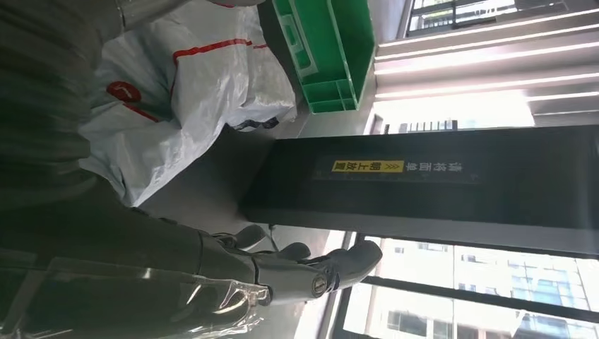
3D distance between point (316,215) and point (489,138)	0.22 m
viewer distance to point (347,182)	0.36 m
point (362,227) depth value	0.34 m
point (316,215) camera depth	0.35 m
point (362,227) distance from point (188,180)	0.19 m
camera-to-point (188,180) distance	0.31 m
